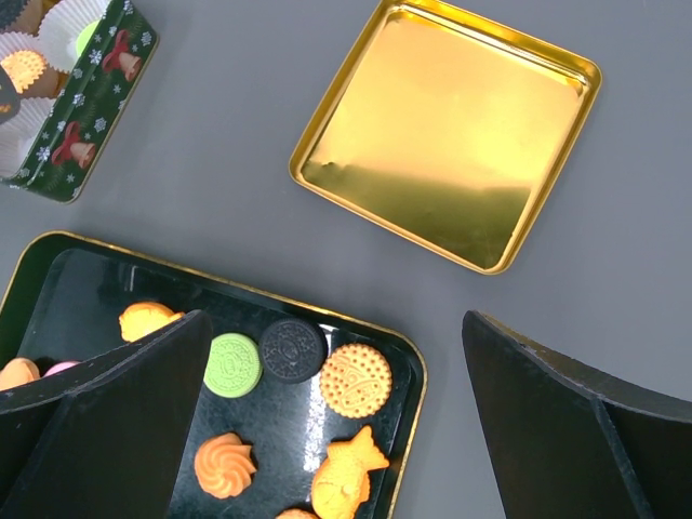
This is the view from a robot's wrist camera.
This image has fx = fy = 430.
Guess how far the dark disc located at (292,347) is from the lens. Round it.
29 cm.
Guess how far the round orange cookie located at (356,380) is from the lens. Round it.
28 cm.
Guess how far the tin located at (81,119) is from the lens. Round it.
32 cm.
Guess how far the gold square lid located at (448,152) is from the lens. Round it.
31 cm.
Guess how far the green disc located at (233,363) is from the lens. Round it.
30 cm.
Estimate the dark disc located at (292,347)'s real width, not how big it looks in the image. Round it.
4 cm.
